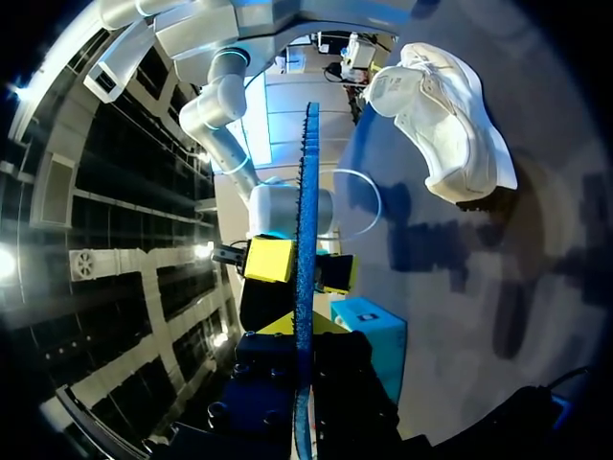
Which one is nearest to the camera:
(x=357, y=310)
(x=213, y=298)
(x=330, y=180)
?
(x=357, y=310)

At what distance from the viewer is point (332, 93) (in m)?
2.282

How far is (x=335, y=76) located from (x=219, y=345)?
8.227m

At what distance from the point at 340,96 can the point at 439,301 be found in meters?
2.853

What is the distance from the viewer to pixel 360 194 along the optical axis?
72.1cm

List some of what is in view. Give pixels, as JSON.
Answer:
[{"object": "insole", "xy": [306, 192]}]

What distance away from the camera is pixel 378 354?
0.413m

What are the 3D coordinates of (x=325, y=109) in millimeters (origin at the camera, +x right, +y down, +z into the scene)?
(267, -1633, 2281)

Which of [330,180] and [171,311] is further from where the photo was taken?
[171,311]

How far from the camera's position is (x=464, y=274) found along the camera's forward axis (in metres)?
0.245

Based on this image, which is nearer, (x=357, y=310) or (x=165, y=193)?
(x=357, y=310)

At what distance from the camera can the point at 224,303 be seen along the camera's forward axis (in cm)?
683.2

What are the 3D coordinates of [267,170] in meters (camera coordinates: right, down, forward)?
(-0.422, -0.736, 2.203)

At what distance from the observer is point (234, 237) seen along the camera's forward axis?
7.560 feet

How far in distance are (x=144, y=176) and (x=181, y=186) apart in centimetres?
146.5

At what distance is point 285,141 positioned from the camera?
7.356ft

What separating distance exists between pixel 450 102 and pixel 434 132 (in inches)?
3.20

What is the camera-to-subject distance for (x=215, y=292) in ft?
21.488
